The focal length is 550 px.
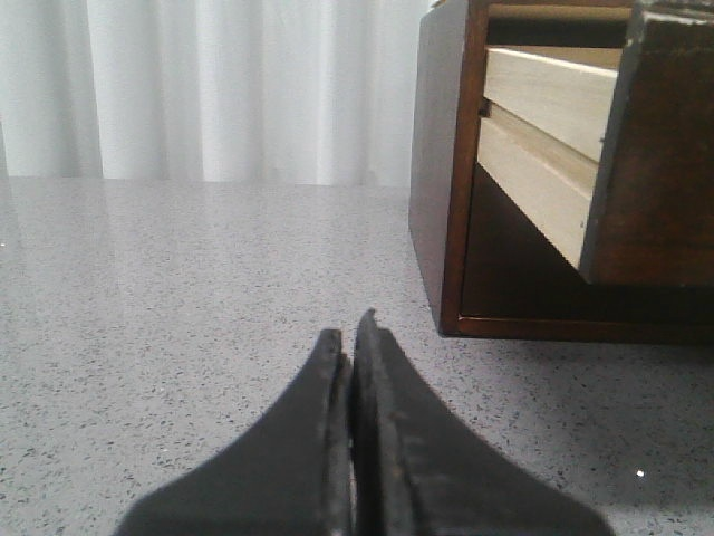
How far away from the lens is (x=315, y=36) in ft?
2.312

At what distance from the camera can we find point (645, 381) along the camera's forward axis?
31.0cm

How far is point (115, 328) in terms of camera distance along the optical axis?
0.353 metres

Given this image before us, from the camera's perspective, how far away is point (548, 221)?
205mm

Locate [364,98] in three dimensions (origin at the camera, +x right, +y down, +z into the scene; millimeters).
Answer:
(9, -194, 736)

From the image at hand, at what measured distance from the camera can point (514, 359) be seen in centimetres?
32.9

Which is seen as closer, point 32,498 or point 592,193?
point 592,193

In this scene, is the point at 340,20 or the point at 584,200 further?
the point at 340,20

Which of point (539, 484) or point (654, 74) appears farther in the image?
point (654, 74)

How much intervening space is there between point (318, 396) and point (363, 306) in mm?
304

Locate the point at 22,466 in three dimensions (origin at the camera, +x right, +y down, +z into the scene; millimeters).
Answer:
(-143, 95, 235)

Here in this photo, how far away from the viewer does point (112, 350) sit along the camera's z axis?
1.079ft

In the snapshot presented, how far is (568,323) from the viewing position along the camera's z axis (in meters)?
0.348

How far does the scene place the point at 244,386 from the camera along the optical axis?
0.963ft

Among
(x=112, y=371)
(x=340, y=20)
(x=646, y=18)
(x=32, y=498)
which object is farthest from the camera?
(x=340, y=20)

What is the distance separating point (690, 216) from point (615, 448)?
14.1cm

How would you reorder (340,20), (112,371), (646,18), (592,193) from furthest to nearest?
1. (340,20)
2. (112,371)
3. (592,193)
4. (646,18)

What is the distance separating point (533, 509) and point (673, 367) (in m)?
0.319

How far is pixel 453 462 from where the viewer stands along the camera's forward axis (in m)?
0.068

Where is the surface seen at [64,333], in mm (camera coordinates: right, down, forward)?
(-185, 57, 347)

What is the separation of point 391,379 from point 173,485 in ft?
0.142

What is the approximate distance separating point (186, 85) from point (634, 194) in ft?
2.191

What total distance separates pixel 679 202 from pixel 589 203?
24 millimetres
